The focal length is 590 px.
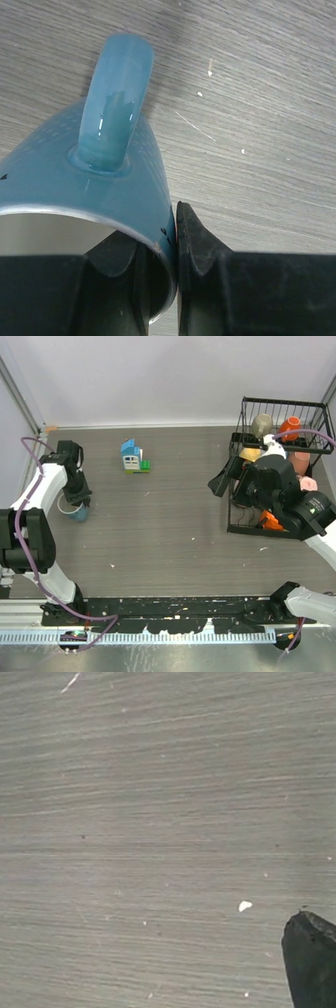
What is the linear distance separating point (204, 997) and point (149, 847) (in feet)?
0.398

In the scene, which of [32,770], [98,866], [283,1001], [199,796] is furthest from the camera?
[32,770]

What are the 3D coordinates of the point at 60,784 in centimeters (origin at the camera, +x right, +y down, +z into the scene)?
(-9.3, -4.8, 50.5)

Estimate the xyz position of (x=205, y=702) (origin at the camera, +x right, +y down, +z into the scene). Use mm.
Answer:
(27, -103, 449)

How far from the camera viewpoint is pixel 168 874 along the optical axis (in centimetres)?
45.6

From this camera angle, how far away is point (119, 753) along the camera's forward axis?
480mm

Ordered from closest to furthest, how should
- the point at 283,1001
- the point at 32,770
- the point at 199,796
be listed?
the point at 283,1001
the point at 199,796
the point at 32,770

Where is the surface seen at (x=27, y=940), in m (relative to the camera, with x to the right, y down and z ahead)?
(-0.124, 0.089, 0.513)

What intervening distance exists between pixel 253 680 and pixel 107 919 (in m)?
0.216

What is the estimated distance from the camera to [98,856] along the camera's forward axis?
485 mm

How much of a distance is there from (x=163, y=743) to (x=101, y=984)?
0.200 meters

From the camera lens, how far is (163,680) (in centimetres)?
46.6

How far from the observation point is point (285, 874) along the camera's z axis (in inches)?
16.41

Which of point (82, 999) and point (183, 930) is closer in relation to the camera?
point (183, 930)

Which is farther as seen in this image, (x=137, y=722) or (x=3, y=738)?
(x=3, y=738)

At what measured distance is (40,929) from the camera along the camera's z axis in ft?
1.669

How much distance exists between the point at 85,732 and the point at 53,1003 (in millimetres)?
232

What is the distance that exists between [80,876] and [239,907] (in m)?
0.141

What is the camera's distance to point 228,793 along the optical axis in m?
0.438

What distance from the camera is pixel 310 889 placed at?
0.410 meters

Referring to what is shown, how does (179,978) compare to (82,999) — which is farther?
(82,999)

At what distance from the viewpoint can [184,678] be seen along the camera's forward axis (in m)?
0.457

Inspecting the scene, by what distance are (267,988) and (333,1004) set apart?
0.313 metres
